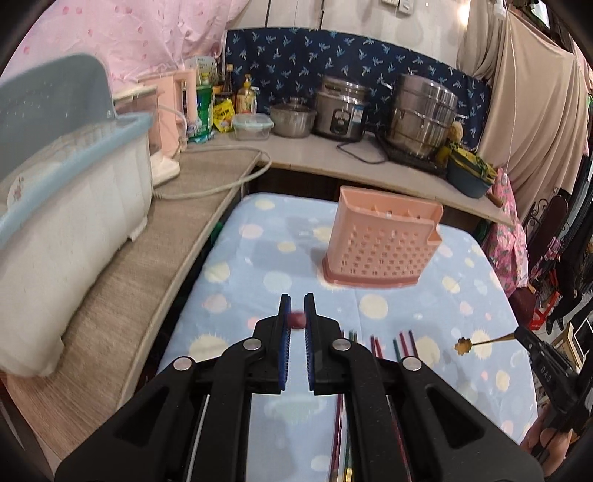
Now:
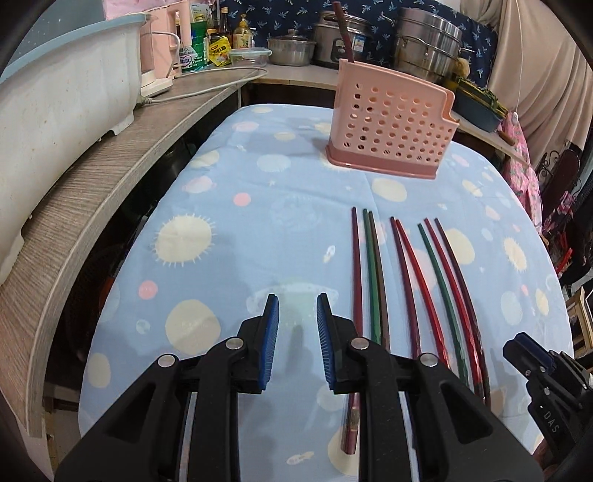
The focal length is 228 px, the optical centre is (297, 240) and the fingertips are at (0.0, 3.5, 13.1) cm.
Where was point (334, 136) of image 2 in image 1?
[331, 258]
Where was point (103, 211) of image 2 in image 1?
[146, 343]
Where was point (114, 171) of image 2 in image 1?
[144, 298]
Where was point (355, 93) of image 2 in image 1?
[352, 232]
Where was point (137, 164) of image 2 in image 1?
[166, 297]
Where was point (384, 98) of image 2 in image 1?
[377, 235]
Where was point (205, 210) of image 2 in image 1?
[224, 330]
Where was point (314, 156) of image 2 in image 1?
[311, 274]
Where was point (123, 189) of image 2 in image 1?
[158, 321]
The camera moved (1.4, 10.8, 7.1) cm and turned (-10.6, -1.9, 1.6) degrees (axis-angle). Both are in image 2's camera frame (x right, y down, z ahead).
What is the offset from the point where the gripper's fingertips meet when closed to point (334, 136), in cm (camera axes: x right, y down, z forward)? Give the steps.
Match in image 1: (331, 258)
Lens distortion: too large to triangulate
Estimated depth ≈ 29.1 cm
Right of the camera ≈ 5.1 cm
Down from the camera ≈ -14.4 cm
From the fingertips = (right, down, depth) − fingertips = (5.1, -14.4, 29.1) − (0.0, 3.5, 13.1) = (5.1, -17.9, 16.0) cm
Between the fingers? no
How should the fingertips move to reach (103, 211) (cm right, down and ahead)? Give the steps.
Match in image 1: (146, 343)
Lens distortion: too large to triangulate
Estimated depth ≈ 14.7 cm
Right of the camera ≈ -17.3 cm
Down from the camera ≈ -2.5 cm
From the fingertips = (right, down, depth) − fingertips = (-17.3, -2.5, 14.7) − (0.0, 3.5, 13.1) = (-17.3, -6.0, 1.6) cm
Between the fingers? no
